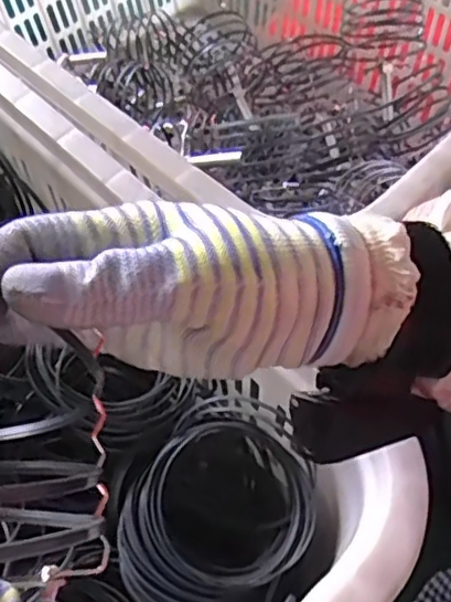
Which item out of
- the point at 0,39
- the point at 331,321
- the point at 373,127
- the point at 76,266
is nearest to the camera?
the point at 76,266

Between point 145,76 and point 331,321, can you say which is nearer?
point 331,321

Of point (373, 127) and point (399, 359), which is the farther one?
point (373, 127)

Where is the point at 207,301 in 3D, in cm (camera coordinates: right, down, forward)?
(-0.6, 0.0, 23.2)

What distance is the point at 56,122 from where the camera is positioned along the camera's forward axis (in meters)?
0.569

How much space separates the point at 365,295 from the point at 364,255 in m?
0.016

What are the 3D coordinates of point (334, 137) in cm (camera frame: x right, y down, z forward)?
(14.7, -22.0, 90.9)

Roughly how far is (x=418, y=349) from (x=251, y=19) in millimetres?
1031

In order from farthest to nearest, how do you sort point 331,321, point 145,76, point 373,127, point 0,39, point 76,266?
point 145,76 > point 373,127 > point 0,39 > point 331,321 > point 76,266

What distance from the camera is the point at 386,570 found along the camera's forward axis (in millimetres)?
366

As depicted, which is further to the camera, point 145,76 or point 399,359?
point 145,76

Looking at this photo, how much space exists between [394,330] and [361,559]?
0.157 meters

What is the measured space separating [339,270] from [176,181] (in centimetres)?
29.7

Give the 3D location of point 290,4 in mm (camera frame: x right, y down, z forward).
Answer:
(108, -488, 1111)

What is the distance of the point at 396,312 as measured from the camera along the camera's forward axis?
0.273 m

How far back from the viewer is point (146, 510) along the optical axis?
1.631 feet

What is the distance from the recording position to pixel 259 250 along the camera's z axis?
244 millimetres

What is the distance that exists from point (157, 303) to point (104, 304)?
0.018 metres

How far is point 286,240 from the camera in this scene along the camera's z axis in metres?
0.255

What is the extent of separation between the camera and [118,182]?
0.535 meters

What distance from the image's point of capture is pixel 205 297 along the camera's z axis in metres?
0.231

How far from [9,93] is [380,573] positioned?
0.486 m

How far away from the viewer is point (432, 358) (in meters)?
0.292
